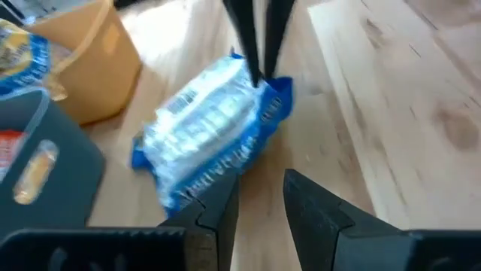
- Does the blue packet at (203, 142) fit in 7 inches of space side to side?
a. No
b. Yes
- b
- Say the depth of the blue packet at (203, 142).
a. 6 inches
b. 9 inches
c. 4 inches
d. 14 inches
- a
